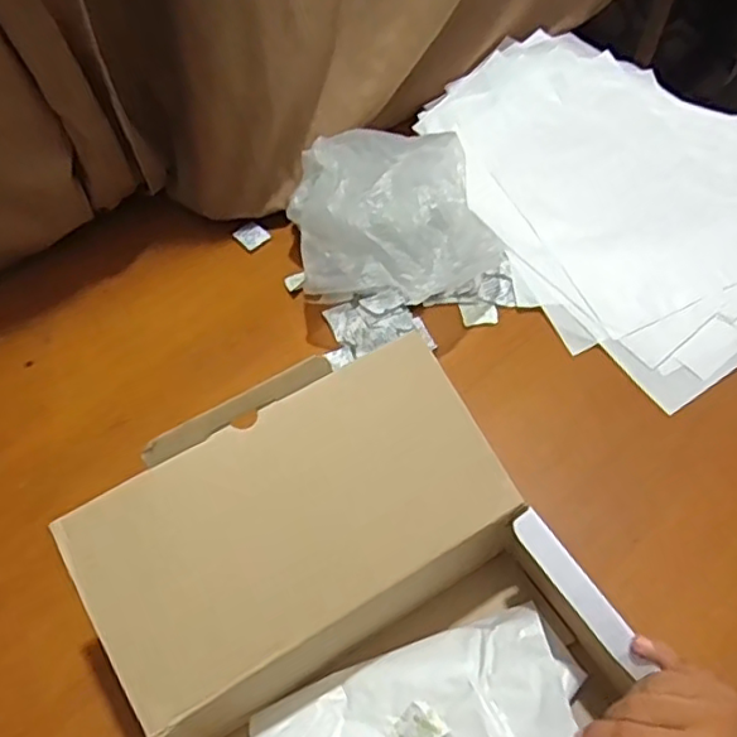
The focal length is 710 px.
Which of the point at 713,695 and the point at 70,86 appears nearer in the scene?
the point at 713,695

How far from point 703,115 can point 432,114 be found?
304mm

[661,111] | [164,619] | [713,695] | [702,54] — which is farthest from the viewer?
[702,54]

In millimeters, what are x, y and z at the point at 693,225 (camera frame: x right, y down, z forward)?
(325, -143, 710)

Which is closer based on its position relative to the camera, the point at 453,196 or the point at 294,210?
the point at 453,196

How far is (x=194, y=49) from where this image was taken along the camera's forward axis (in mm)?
590

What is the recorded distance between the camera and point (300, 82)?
2.229 feet

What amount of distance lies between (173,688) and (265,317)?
1.193ft

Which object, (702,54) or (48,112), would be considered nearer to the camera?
(48,112)

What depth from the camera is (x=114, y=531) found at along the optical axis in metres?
0.45

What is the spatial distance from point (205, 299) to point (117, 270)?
110 mm

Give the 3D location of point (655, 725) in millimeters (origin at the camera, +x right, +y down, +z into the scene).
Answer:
(162, 201, 400)

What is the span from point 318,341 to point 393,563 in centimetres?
26.4

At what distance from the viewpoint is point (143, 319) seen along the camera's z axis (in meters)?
0.70

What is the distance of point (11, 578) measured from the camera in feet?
1.87

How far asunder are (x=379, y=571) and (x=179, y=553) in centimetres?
13.3

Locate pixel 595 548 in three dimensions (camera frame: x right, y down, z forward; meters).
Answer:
(0.194, 0.154, 0.610)

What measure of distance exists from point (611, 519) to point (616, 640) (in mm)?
180

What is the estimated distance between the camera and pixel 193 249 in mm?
752

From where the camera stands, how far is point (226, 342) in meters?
0.69

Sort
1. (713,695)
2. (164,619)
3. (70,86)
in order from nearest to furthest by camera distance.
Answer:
(713,695) < (164,619) < (70,86)

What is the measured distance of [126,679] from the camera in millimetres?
427

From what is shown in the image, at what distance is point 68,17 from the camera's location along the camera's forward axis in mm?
541
